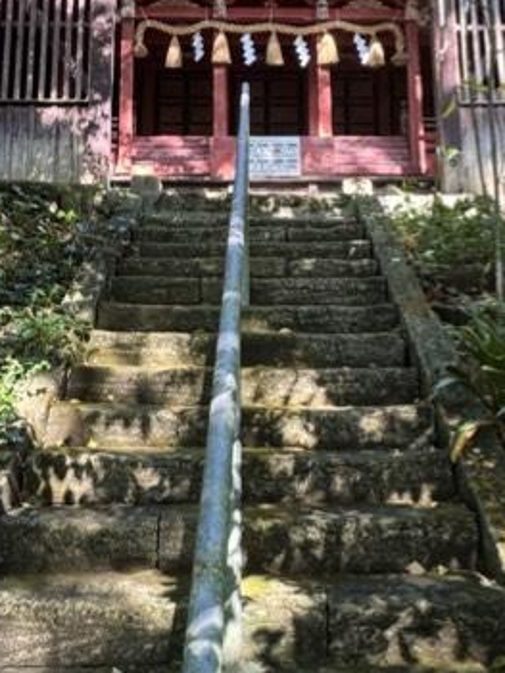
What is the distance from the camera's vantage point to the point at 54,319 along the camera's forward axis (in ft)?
16.7

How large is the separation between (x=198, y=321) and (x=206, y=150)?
262 inches

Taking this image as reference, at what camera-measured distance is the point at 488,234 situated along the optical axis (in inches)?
254

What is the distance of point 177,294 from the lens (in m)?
5.98

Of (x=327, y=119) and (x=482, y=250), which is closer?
(x=482, y=250)

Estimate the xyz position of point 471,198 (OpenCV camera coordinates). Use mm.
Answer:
(1905, -1209, 7736)

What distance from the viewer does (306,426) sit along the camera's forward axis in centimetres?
435

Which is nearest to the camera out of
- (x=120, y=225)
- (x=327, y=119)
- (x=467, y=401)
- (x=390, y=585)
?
(x=390, y=585)

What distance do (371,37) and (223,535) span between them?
10.5m

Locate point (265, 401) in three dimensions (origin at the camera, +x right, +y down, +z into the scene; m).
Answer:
(0.07, 0.31, 4.69)

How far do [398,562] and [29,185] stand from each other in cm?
555

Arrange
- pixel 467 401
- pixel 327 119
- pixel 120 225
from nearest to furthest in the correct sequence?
1. pixel 467 401
2. pixel 120 225
3. pixel 327 119

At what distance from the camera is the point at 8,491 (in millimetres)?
3842

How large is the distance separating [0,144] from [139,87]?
193 inches

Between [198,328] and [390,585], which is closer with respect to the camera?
[390,585]

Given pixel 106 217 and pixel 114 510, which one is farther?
pixel 106 217

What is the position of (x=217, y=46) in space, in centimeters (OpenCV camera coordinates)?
(-47, -384, 1157)

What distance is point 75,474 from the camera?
4.04 metres

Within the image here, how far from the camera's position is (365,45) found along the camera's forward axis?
38.7ft

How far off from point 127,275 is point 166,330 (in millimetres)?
866

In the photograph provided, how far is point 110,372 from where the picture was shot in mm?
4827

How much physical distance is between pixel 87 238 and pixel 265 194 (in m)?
2.50

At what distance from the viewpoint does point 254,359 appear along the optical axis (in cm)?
506
